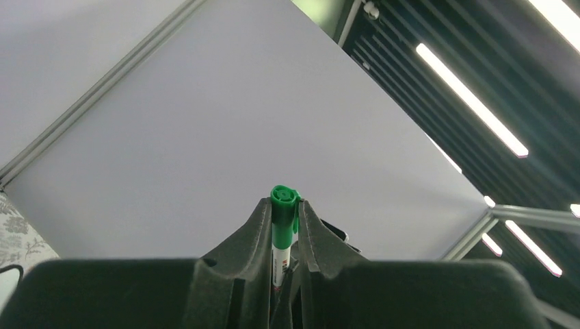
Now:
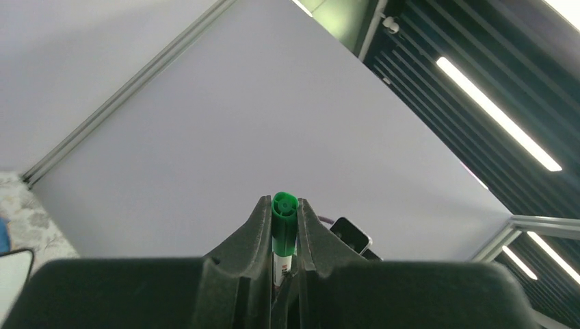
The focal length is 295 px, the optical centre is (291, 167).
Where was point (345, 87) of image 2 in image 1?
[332, 82]
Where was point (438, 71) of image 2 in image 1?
[418, 58]
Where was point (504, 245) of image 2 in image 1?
[483, 234]
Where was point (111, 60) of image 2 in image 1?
[87, 54]
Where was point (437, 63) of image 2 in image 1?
[416, 50]
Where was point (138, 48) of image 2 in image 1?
[116, 40]
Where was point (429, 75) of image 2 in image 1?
[409, 62]
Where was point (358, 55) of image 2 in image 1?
[338, 41]
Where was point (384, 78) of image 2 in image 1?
[363, 63]
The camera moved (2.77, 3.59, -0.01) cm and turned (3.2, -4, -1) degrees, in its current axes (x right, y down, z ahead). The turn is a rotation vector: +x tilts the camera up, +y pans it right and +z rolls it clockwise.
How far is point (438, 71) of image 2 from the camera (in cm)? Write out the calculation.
Match in image 1: (418, 58)
Lens distortion: small
Without the rotation = (418, 58) rotated by (-3.2, 4, 1) degrees = (442, 76)
Disparity in y = 76 - 71 = 5 px, too small to triangulate
Depth by eye ≈ 254.5 cm
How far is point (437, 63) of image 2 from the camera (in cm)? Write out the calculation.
Match in image 1: (416, 50)
Lens distortion: small
Without the rotation = (416, 50) rotated by (-3.2, 4, 1) degrees = (440, 68)
Disparity in y = 68 - 63 = 5 px, too small to triangulate
Depth by eye ≈ 239.4 cm
